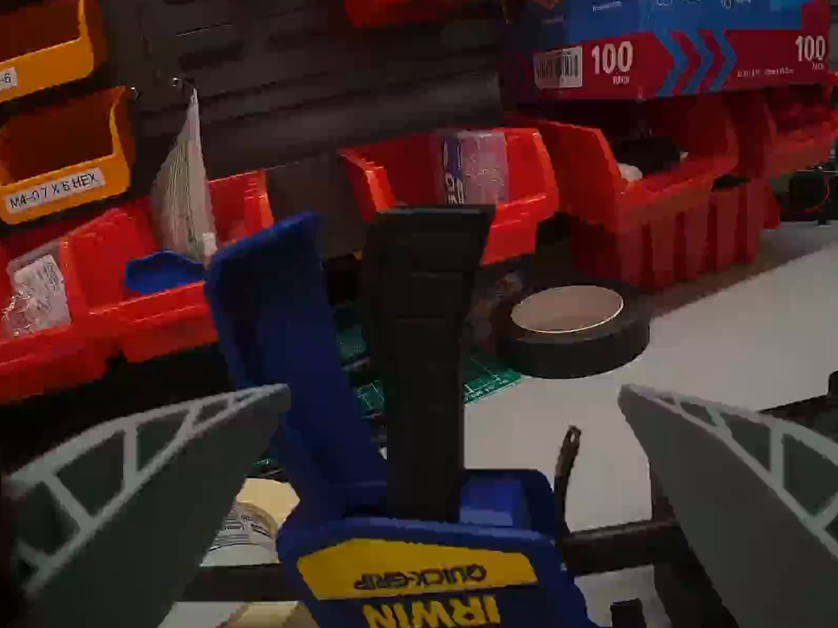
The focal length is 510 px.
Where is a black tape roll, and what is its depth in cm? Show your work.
Pixel: (554, 334)
Opposite edges: (497, 342), (649, 320)
Apparent size = √((649 - 497)² + (342 - 320)²) = 154 px
Real size ≈ 10.0 cm
Distance = focal length × real size / apparent size = 510 × 10.0 / 154 = 33.1 cm
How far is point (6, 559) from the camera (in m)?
0.045
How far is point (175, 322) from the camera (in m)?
0.242
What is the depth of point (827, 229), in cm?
46.1
